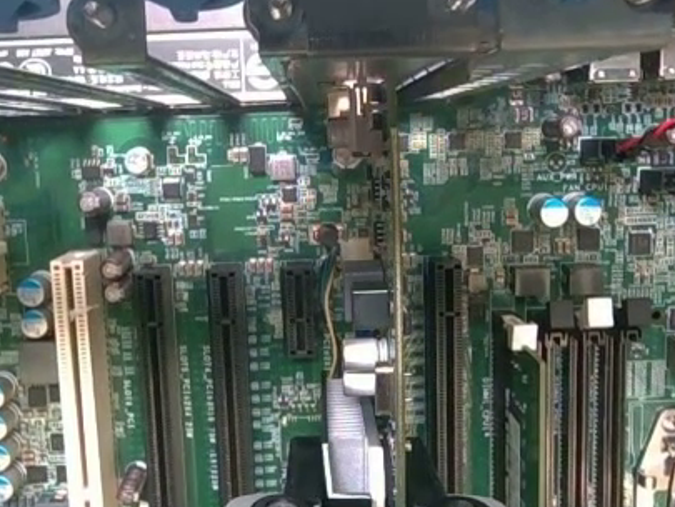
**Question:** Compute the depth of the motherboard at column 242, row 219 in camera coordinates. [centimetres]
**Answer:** 18.6 centimetres from the camera.

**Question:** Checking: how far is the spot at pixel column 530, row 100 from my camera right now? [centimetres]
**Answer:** 18.4 centimetres or so.

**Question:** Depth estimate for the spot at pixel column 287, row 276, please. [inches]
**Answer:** Estimated at 7.1 inches.

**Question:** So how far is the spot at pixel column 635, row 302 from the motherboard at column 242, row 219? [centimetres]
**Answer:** Estimated: 10.8 centimetres.

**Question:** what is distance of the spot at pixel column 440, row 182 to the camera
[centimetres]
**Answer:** Estimated at 18.6 centimetres.

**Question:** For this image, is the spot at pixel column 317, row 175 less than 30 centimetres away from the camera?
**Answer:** yes

